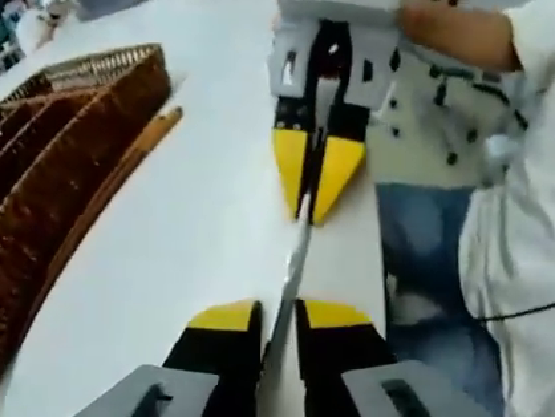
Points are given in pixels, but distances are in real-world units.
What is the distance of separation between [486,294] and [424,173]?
104.2cm

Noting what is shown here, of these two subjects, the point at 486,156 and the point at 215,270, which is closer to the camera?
the point at 215,270

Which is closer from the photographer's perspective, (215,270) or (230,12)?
(215,270)

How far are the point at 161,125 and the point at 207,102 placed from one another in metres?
0.052

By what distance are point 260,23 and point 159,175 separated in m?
0.397

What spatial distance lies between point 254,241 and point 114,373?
0.335 feet

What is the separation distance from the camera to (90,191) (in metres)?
0.170

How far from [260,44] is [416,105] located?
154.5 centimetres

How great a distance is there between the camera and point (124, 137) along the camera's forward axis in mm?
204

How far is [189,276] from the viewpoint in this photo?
136mm

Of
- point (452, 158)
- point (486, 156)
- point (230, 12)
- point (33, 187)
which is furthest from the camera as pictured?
point (452, 158)

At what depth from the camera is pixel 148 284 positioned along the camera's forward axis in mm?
133

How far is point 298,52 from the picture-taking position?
149 millimetres

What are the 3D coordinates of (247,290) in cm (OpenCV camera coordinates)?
(-1.4, 4.0, 13.2)

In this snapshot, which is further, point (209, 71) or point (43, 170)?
point (209, 71)

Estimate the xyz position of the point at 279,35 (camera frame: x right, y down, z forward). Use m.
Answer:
(0.002, -0.107, 0.151)

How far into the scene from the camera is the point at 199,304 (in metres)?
0.127

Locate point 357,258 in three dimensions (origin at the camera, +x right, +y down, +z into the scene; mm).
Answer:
(41, 26, 140)

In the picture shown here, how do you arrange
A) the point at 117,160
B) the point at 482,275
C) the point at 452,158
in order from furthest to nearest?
the point at 452,158 > the point at 482,275 > the point at 117,160

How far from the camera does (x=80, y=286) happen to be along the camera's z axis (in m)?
0.129

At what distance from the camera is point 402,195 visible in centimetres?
45.2

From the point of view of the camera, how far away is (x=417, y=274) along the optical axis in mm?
411

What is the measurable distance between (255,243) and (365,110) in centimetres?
9.3
